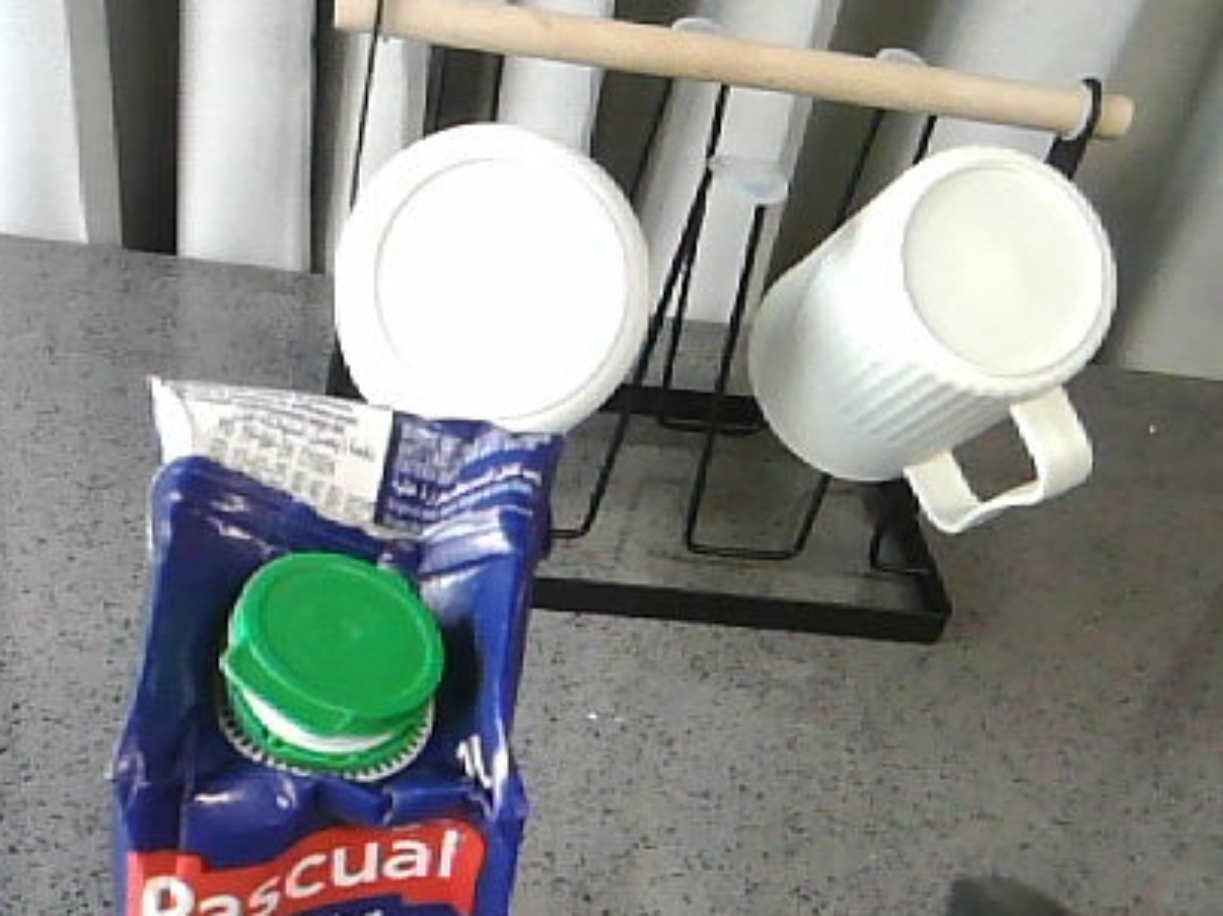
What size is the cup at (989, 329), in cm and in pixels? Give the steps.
Actual size ≈ 11.4 cm
Endpoints: (825, 471), (1104, 231)
Size in pixels = √((1104 − 825)² + (471 − 231)²) = 368 px
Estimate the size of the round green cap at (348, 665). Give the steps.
Actual size ≈ 2.9 cm
Endpoints: (230, 632), (432, 689)
Size in pixels = √((432 − 230)² + (689 − 632)²) = 210 px
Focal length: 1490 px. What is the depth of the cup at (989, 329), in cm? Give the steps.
Distance from the camera = focal length × actual size / size in pixels = 1490 × 11.4 / 368 = 46.2 cm
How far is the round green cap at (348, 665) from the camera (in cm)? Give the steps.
Distance from the camera = focal length × actual size / size in pixels = 1490 × 2.9 / 210 = 20.6 cm
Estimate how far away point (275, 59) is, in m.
0.58
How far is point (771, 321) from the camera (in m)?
0.49
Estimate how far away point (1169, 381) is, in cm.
70.3
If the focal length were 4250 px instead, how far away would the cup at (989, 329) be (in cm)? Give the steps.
Distance from the camera = focal length × actual size / size in pixels = 4250 × 11.4 / 368 = 131.7 cm
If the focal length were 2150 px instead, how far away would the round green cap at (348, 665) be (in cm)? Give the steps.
Distance from the camera = focal length × actual size / size in pixels = 2150 × 2.9 / 210 = 29.7 cm
